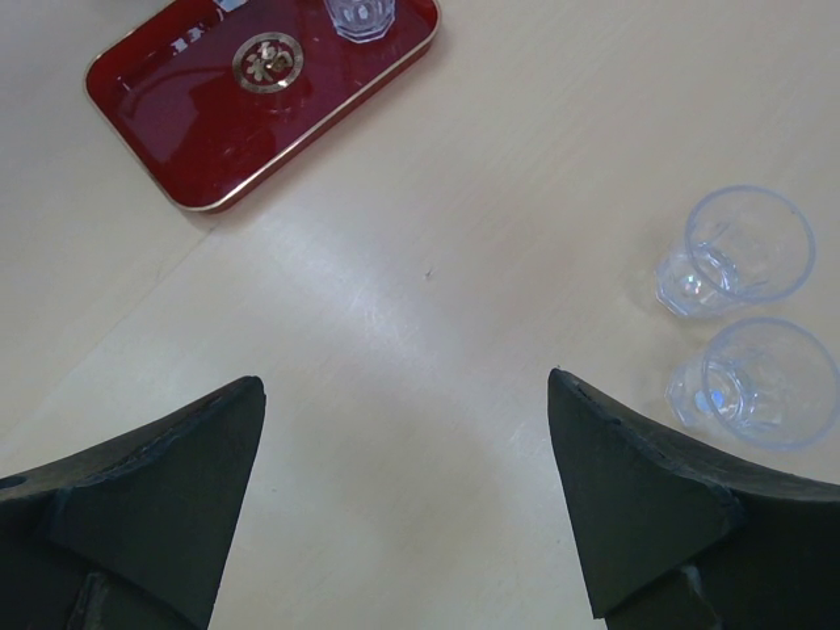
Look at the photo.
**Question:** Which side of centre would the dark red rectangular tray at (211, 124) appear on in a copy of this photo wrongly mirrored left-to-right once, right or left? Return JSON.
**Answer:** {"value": "right"}

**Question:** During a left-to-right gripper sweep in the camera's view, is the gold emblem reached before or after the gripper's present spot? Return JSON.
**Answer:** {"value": "before"}

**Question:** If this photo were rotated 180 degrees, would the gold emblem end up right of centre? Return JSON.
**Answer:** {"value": "yes"}

